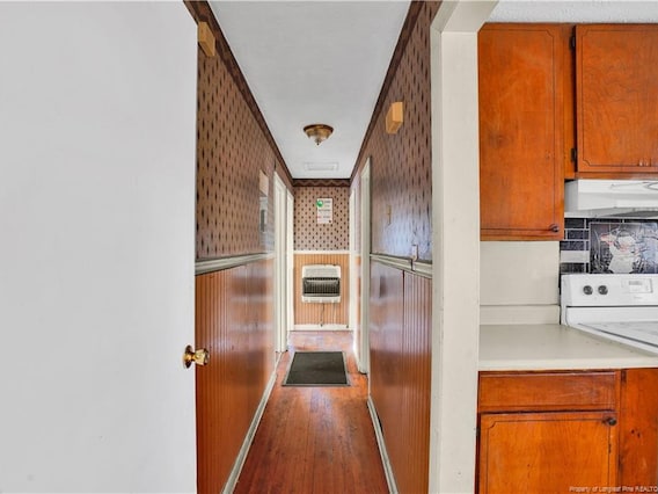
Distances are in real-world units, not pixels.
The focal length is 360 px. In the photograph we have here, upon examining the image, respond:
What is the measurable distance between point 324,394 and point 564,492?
203 centimetres

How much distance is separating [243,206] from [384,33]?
118 centimetres

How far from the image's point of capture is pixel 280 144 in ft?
11.2

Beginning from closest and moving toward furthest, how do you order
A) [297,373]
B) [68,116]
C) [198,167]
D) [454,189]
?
[68,116], [454,189], [198,167], [297,373]

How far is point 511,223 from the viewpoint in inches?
56.8

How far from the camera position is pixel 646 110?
1497mm

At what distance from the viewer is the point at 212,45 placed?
55.2 inches

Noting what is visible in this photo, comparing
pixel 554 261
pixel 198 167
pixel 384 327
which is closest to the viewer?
pixel 198 167

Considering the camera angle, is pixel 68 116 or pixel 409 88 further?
pixel 409 88

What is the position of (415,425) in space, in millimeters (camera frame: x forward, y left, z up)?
(1451, -344, -711)

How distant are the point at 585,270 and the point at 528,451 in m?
1.04

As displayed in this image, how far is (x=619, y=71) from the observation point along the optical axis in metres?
1.49

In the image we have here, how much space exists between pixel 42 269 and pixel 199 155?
3.21ft

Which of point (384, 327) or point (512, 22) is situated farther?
point (384, 327)

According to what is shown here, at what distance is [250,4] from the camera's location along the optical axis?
1418mm

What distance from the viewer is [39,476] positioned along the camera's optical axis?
0.48 metres

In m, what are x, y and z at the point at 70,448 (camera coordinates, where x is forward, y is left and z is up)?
(0.54, 0.39, -0.30)

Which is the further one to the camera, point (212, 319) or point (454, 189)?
point (212, 319)

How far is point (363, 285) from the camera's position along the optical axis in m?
3.45

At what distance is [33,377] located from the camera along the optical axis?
1.55 feet

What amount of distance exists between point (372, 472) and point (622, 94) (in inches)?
85.4

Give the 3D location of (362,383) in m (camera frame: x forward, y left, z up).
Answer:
(3.28, -0.30, -1.23)

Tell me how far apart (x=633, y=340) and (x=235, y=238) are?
5.86 feet
